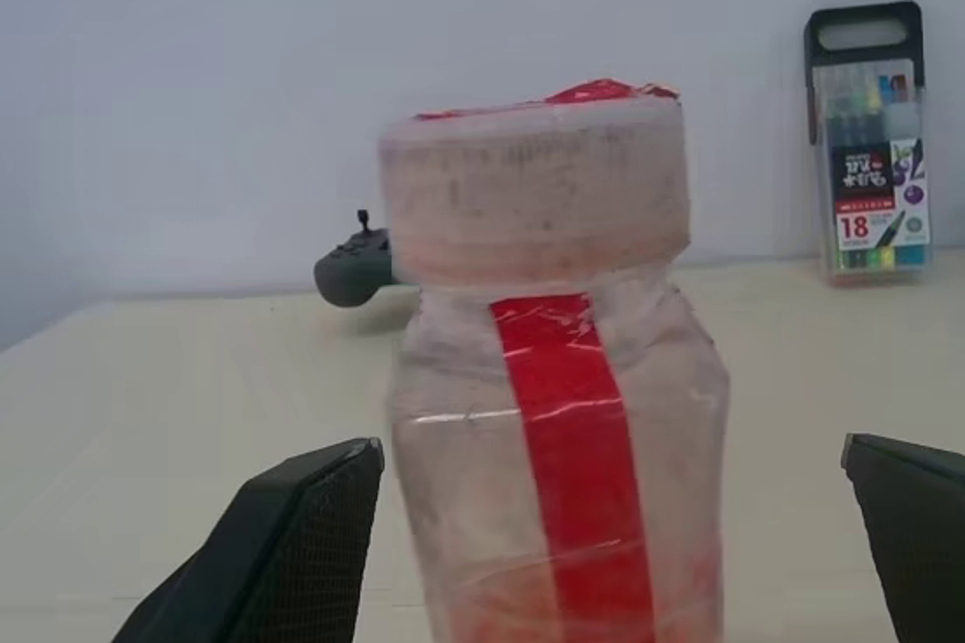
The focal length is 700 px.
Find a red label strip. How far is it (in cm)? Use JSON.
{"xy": [565, 387], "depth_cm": 8.6}
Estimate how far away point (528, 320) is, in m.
0.09
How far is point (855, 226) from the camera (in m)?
0.50
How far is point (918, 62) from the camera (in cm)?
51.1
